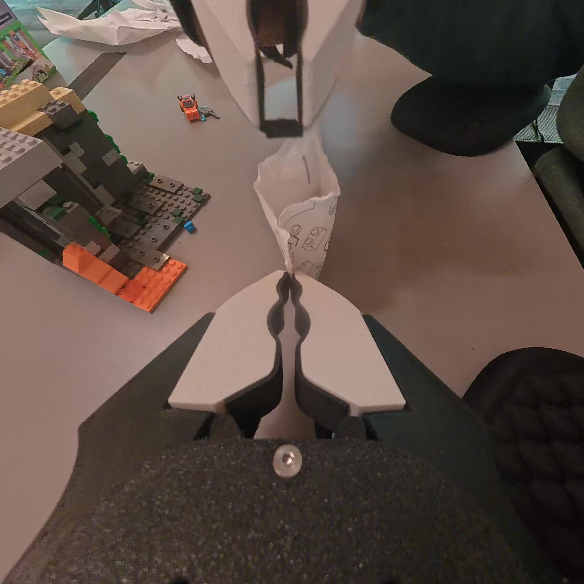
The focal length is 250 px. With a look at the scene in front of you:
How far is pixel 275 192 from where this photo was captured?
12.9cm

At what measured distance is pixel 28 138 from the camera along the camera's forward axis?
0.138 m

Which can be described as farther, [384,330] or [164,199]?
[164,199]

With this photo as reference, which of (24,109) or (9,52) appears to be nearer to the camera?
(24,109)

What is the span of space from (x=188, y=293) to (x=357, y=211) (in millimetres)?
168

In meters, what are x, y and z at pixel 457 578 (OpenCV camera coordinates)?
(0.025, 0.043, 0.036)

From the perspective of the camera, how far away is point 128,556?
0.038 m

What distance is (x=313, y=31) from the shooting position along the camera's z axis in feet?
0.291

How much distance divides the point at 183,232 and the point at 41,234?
0.343 feet

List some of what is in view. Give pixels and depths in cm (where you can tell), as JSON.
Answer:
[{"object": "white paper bag", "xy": [303, 202]}, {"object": "brick-built model", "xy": [79, 196]}, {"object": "grey table", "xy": [411, 252], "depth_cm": 20.6}, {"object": "printed box", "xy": [19, 53], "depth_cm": 36.7}, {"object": "orange plate", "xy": [151, 284], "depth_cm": 19.9}]

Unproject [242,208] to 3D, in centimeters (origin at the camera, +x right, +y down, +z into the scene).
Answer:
(-4.8, -8.2, 24.2)

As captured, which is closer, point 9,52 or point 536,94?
point 536,94

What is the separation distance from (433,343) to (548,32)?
299mm

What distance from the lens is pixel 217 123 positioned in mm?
315

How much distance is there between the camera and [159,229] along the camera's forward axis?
0.739 ft

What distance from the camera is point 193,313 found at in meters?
0.191

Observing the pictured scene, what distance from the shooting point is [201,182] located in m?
0.262

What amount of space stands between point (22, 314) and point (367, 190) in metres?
0.319
